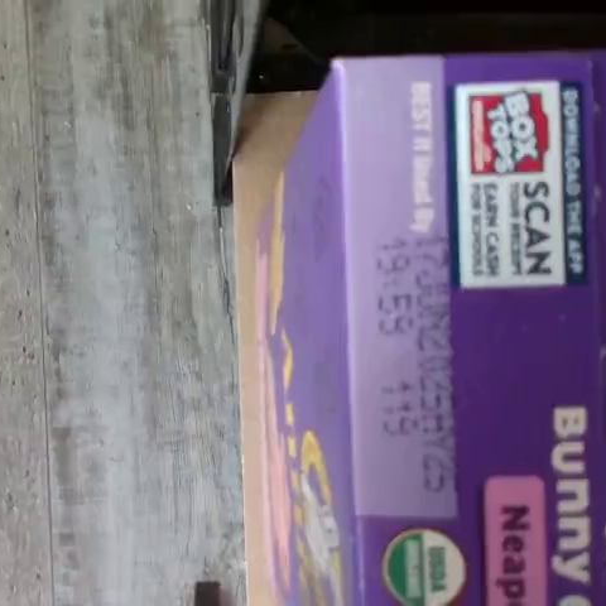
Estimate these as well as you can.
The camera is 36.7 cm above the floor.
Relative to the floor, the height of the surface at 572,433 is 27.6 cm.
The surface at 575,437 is 27.6 cm above the floor.
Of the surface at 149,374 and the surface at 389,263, the surface at 149,374 is lower.
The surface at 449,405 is 27.5 cm above the floor.
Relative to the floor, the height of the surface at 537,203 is 27.6 cm.
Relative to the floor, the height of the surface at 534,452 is 27.6 cm.
